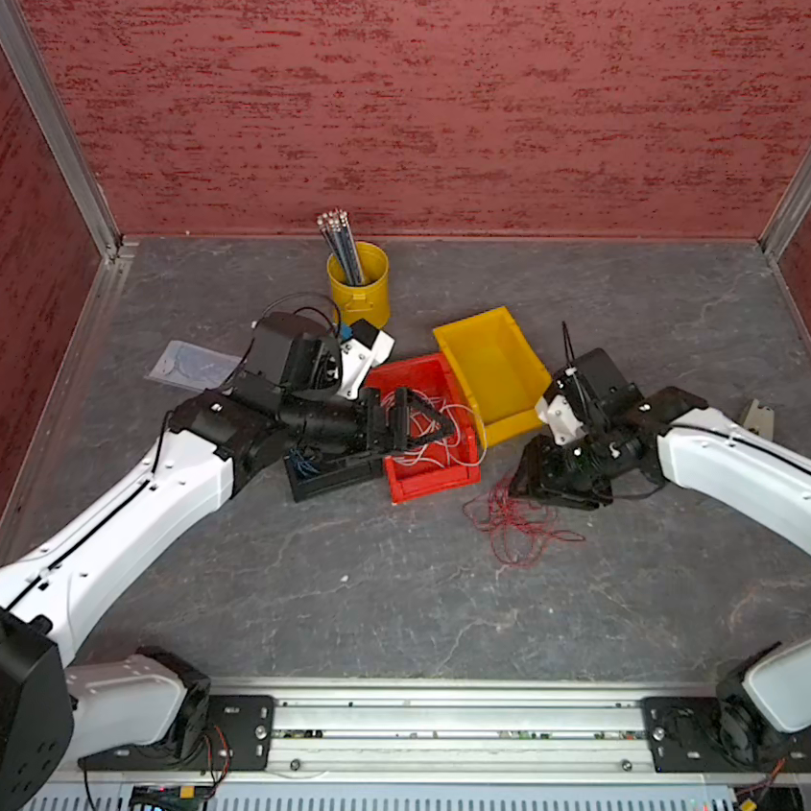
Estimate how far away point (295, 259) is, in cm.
120.6
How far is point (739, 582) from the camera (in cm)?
86.5
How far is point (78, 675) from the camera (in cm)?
53.5
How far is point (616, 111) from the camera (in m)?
1.06
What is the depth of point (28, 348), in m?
1.03
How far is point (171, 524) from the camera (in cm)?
51.8
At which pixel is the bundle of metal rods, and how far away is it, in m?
(335, 224), 1.011 m
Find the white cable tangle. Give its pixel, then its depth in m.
(452, 540), 0.895 m
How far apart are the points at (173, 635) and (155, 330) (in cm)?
47.1
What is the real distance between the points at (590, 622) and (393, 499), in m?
0.28
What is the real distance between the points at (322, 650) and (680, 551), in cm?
46.7
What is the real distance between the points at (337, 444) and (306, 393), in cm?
6.2
